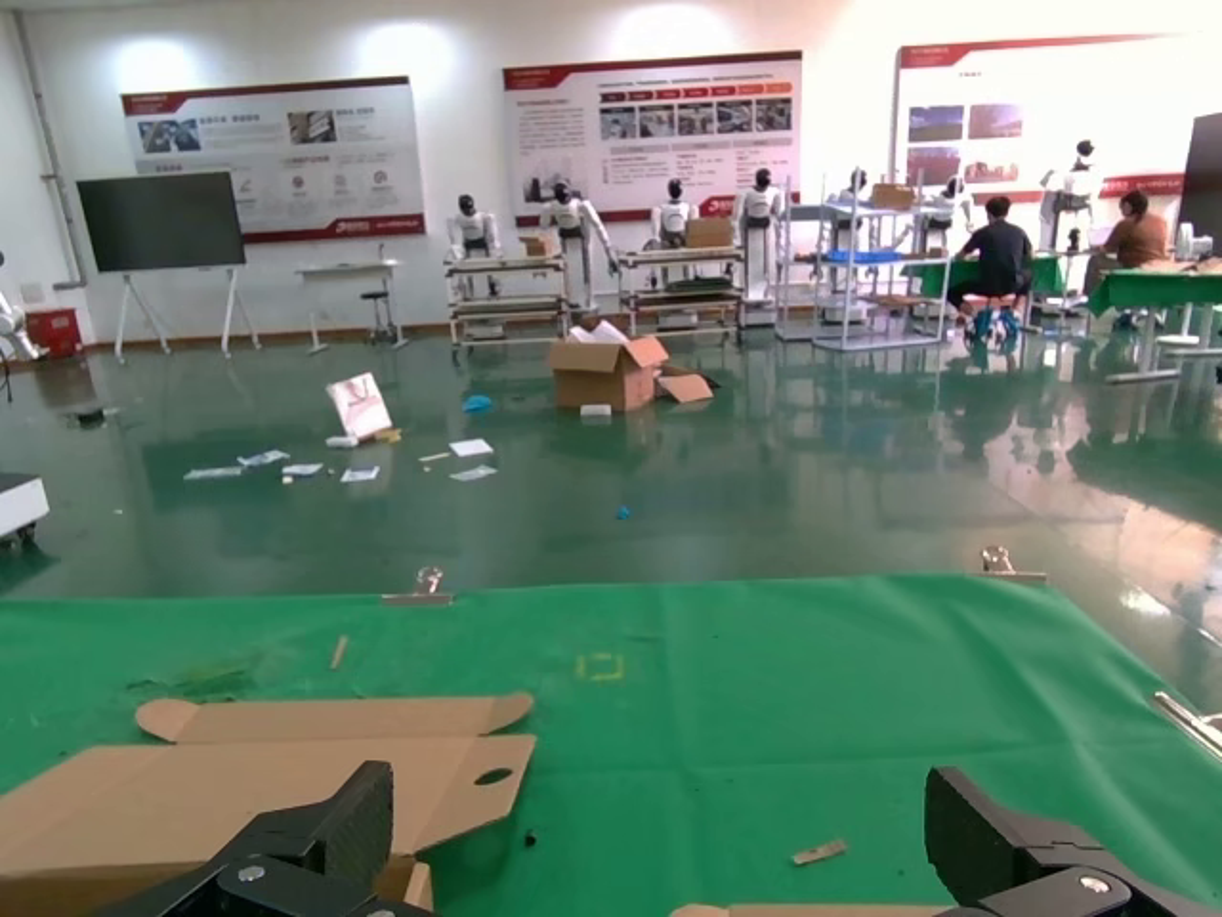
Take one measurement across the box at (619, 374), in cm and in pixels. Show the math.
Actual size ≈ 58.3 cm
Opposite edges: (555, 377), (654, 373)
Size in the image = sqrt((654 - 555)^2 + (377 - 373)^2) = 99 px
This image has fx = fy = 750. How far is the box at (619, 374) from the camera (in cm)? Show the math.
Depth = focal length * actual size / size in the image = 750 * 58.3 / 99 = 441.7 cm
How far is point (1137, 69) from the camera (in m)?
5.743
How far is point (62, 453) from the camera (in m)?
4.098
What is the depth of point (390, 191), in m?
6.295
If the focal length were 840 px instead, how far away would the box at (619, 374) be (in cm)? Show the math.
Depth = focal length * actual size / size in the image = 840 * 58.3 / 99 = 494.7 cm
